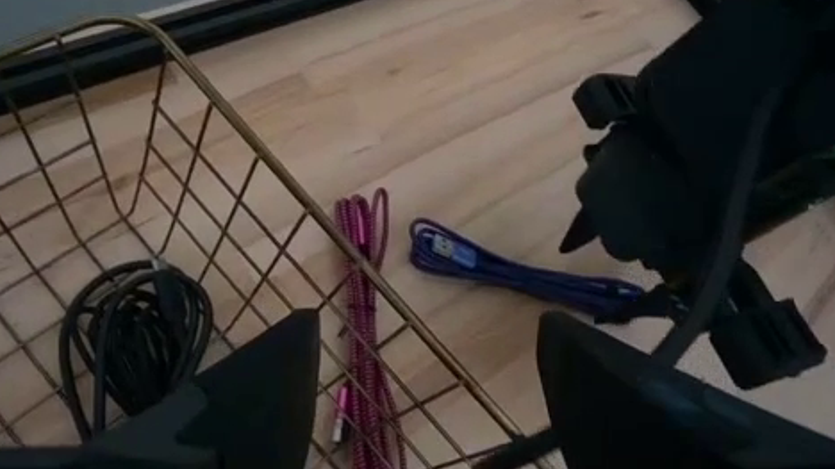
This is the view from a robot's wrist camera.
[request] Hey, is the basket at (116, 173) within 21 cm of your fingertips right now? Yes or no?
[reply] No.
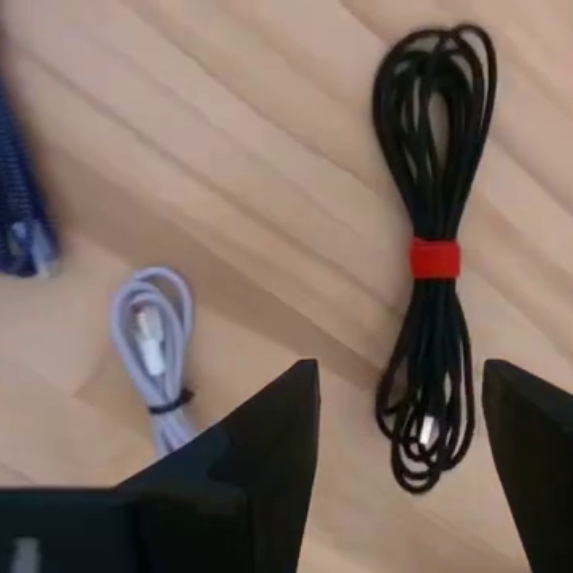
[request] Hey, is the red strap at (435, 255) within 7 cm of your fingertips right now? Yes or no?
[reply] No.
